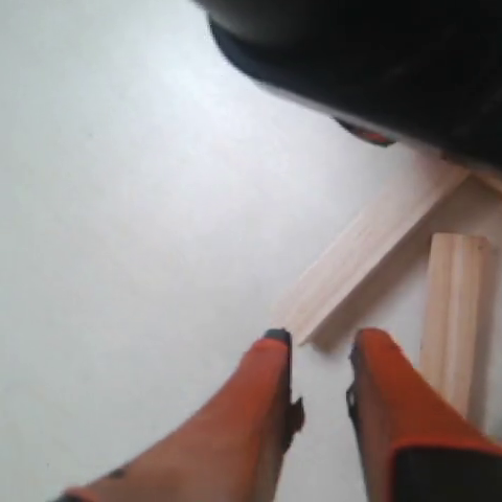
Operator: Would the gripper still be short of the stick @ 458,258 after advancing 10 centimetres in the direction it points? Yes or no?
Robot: no
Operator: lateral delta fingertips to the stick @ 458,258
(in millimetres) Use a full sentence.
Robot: Taken left-right from the claw, the stick @ 458,258 is located 47 millimetres right.
